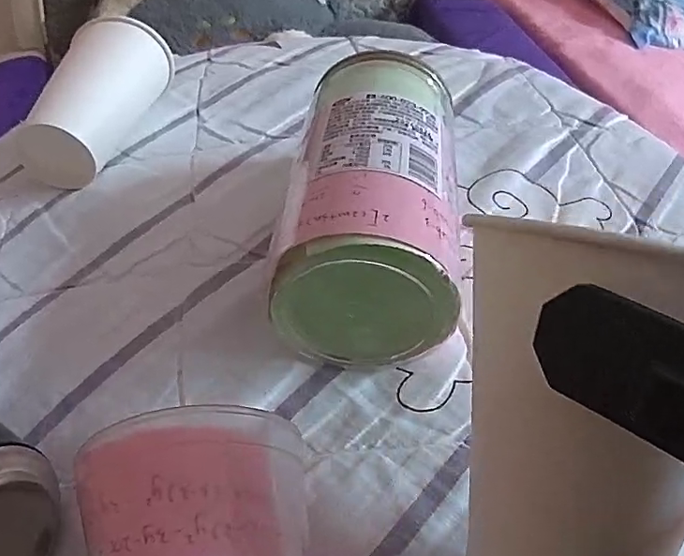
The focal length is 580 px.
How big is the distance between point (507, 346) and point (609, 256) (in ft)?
0.088

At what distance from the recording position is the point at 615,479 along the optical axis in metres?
0.093

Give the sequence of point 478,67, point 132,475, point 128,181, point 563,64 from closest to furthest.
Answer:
point 132,475, point 128,181, point 478,67, point 563,64

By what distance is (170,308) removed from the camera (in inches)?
9.28

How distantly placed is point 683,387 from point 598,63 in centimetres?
82.9

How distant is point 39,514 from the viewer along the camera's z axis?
152mm

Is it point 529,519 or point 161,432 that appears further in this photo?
point 161,432

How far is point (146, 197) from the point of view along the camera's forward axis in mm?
291

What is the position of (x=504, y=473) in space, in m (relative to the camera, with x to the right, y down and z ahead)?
(0.033, 0.039, 0.109)

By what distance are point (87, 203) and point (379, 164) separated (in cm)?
18.0

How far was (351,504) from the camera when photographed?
17.4cm

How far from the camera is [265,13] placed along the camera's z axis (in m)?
0.807

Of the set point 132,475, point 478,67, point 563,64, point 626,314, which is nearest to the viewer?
point 626,314

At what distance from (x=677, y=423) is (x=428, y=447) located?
0.416 feet

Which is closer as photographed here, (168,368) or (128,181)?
(168,368)

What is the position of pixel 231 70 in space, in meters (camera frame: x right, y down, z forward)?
(-0.078, -0.149, 0.388)

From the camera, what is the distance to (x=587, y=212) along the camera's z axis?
0.895 ft

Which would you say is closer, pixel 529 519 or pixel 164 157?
pixel 529 519

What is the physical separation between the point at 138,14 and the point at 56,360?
0.761 meters

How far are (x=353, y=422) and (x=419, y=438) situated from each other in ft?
0.077

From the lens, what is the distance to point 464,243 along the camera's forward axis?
25.6 cm

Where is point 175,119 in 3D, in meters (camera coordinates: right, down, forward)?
(-0.103, -0.103, 0.344)

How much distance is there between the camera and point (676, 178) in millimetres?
298
